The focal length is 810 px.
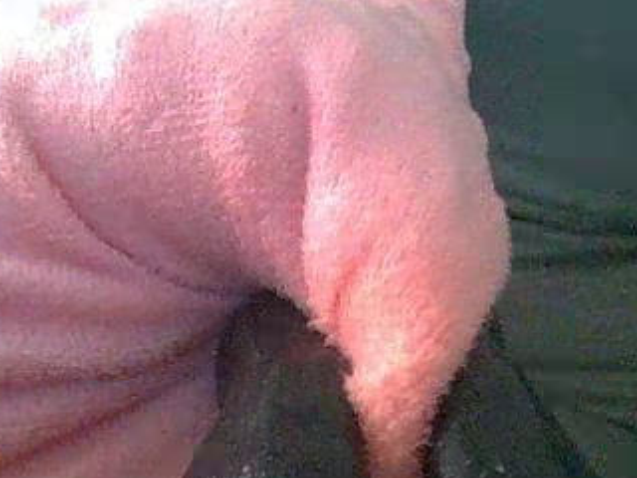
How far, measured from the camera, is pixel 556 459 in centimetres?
6.4

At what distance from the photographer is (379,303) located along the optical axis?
0.071m

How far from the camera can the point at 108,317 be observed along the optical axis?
9.4 cm

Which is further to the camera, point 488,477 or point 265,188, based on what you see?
point 265,188

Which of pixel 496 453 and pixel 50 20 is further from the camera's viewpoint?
pixel 50 20

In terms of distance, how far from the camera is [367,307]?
7.2 centimetres

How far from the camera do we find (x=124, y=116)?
0.294 ft

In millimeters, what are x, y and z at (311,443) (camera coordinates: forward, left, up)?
(64, 1, -16)

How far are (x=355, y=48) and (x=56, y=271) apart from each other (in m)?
0.043

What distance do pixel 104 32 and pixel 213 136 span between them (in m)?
0.024

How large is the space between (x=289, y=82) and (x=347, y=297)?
0.084 ft

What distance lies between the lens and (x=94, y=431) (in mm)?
96

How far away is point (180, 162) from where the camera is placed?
87mm

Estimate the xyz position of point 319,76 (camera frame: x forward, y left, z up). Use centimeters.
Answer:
(8.6, 0.0, 1.7)

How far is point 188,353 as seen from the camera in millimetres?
99

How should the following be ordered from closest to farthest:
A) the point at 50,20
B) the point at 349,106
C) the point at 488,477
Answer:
the point at 488,477 → the point at 349,106 → the point at 50,20

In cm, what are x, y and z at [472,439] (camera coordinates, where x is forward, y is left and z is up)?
(6.4, -1.2, -1.6)

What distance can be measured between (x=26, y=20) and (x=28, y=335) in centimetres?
4.4

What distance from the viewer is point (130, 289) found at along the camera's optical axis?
95 mm

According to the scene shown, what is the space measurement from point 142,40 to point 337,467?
0.055 m

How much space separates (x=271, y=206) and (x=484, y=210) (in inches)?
0.84

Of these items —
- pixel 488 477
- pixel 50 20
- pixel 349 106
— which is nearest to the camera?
pixel 488 477

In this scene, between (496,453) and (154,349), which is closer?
(496,453)
